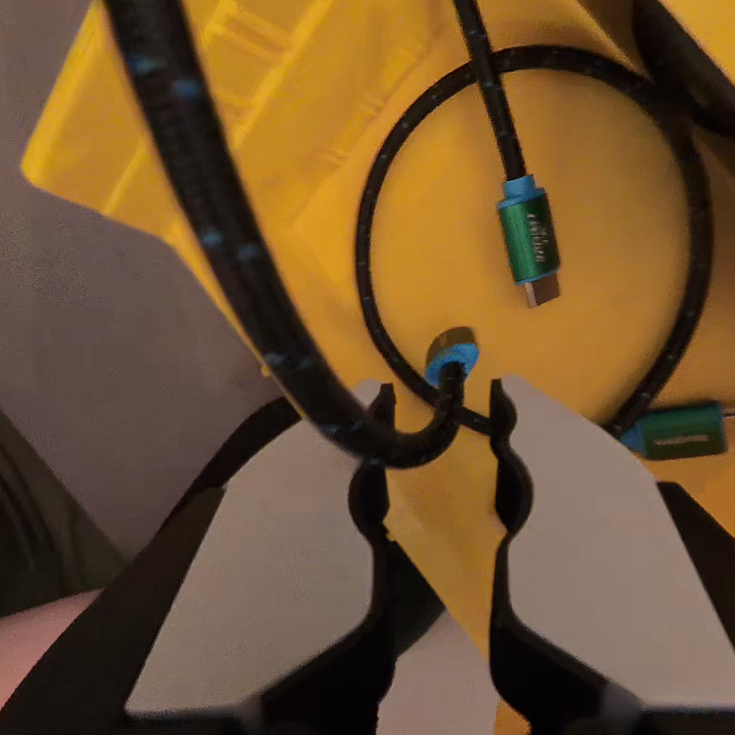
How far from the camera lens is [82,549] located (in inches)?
18.53

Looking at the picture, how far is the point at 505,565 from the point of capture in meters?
0.076

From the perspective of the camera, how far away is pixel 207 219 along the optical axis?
57mm

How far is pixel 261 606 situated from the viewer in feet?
0.246

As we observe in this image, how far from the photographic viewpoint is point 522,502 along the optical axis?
91 millimetres

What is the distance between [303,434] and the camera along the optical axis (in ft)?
0.359

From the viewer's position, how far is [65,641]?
0.073 metres

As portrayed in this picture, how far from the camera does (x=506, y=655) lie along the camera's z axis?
68 mm
